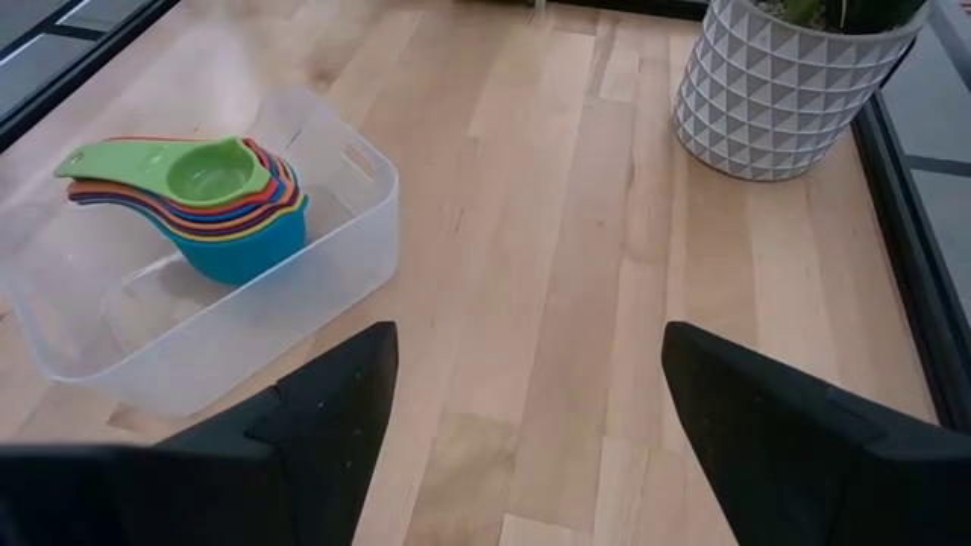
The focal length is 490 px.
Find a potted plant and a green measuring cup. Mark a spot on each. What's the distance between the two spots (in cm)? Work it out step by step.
Potted plant: at (794, 58), depth ≈ 31.8 cm
Green measuring cup: at (201, 173), depth ≈ 30.1 cm
Offset in the image plane ≈ 38.6 cm
Depth offset = 31.8 - 30.1 = 1.7 cm
Total distance = √(offset in the image plane² + depth offset²) = √(38.6² + 1.7²) = 38.6 cm
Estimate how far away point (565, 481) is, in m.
0.266
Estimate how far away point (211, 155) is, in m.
0.304
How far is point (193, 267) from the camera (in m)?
0.347
